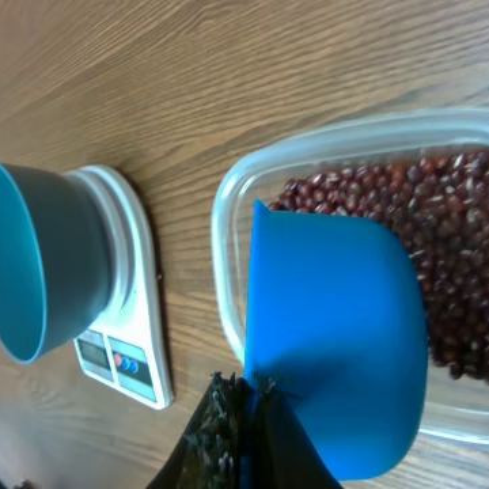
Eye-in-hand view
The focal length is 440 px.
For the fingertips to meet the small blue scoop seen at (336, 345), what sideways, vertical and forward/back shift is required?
Right: 2.0cm; up: 0.3cm; forward: 1.6cm.

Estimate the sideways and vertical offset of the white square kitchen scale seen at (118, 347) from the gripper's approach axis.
Left: 13.3cm; down: 19.4cm.

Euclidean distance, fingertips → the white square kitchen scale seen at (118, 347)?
35.6cm.

